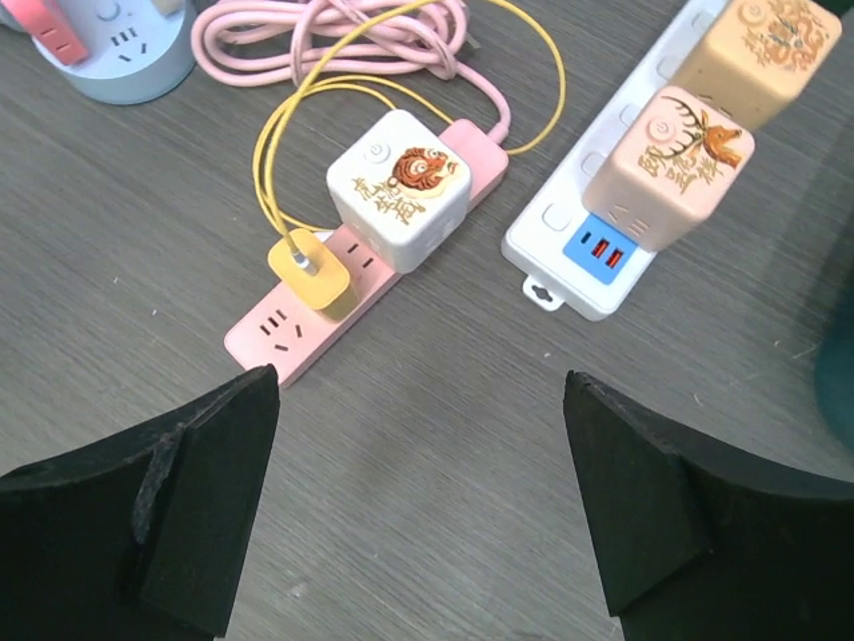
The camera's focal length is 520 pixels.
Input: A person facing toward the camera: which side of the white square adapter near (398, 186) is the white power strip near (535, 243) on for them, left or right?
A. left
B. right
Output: A
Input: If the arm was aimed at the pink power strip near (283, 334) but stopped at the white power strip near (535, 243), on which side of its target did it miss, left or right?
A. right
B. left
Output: A
